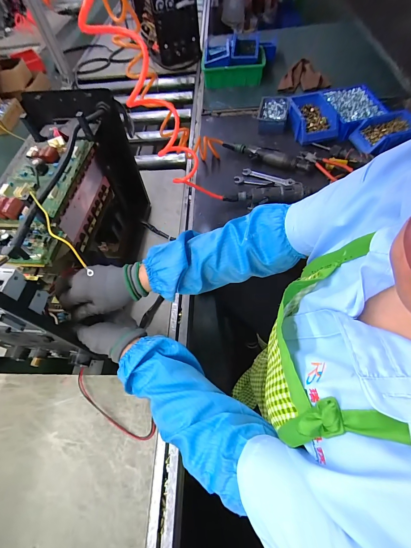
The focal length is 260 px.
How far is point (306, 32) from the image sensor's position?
116.5 centimetres

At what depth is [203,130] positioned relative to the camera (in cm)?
91.8

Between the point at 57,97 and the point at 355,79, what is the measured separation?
4.259 feet

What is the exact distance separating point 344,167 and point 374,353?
27.22 inches

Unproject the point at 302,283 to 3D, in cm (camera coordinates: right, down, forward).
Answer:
(11.4, 1.1, 30.2)

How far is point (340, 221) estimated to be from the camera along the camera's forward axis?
0.981 ft

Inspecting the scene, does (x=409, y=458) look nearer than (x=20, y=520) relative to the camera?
Yes

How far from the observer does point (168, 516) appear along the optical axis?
1.315 ft

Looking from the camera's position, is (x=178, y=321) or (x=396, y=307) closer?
(x=396, y=307)

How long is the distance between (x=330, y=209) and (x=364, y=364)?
0.653 feet

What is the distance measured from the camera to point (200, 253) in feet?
1.339

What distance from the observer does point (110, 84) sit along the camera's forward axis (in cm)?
129.2

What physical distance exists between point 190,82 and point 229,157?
0.699m

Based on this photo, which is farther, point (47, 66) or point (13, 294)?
point (47, 66)

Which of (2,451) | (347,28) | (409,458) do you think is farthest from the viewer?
(347,28)

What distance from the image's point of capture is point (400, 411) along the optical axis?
0.154 m

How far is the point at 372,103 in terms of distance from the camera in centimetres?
79.4

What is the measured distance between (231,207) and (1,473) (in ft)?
2.413

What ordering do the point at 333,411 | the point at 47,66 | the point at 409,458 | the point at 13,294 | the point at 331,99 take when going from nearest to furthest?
the point at 409,458 → the point at 333,411 → the point at 13,294 → the point at 331,99 → the point at 47,66

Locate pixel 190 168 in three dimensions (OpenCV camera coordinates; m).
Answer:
(-0.051, -0.349, 0.843)

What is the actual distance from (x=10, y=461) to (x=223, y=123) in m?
1.091

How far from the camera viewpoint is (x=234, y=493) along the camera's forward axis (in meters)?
0.273

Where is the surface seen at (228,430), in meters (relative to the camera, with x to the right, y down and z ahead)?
(0.027, 0.184, 0.300)
